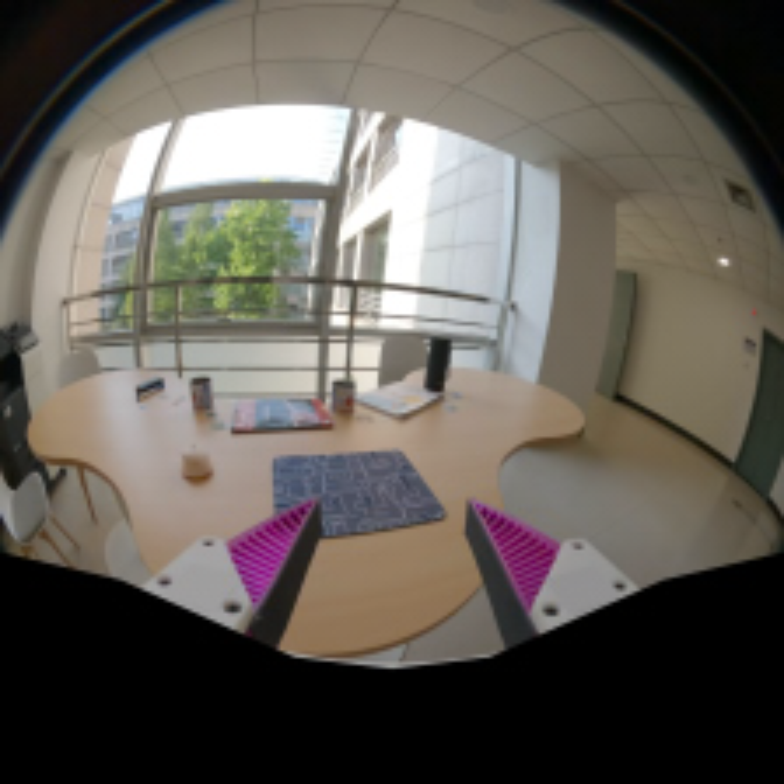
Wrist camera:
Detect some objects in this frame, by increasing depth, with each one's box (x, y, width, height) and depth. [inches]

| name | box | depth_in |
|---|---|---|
| beige cup | [182, 444, 32, 36] | 19.9 |
| dark blue patterned placemat | [273, 452, 171, 84] | 22.0 |
| magazine | [231, 399, 101, 35] | 31.5 |
| open white book | [357, 382, 84, 34] | 40.2 |
| black cylindrical bottle | [424, 336, 28, 56] | 45.2 |
| white chair | [378, 336, 49, 49] | 76.1 |

